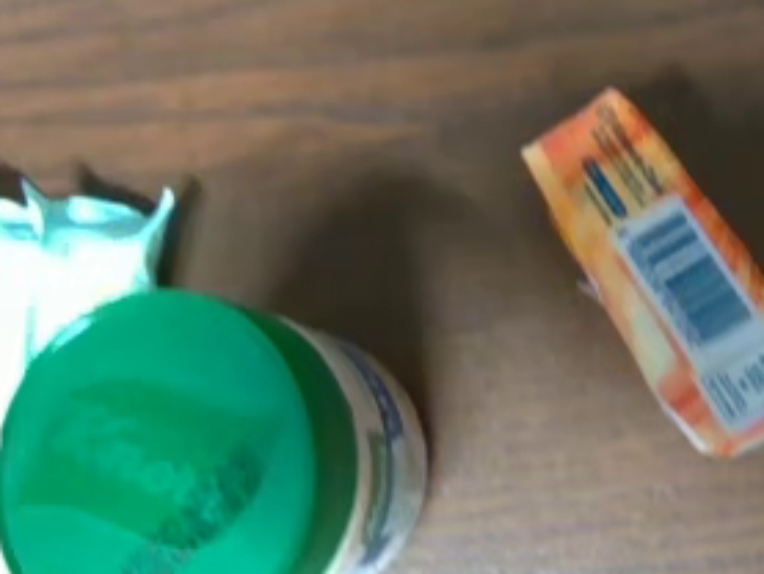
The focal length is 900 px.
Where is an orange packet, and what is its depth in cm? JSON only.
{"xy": [718, 351], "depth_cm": 16.9}
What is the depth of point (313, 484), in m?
0.152
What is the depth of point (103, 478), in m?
0.161
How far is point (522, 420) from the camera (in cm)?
22.7
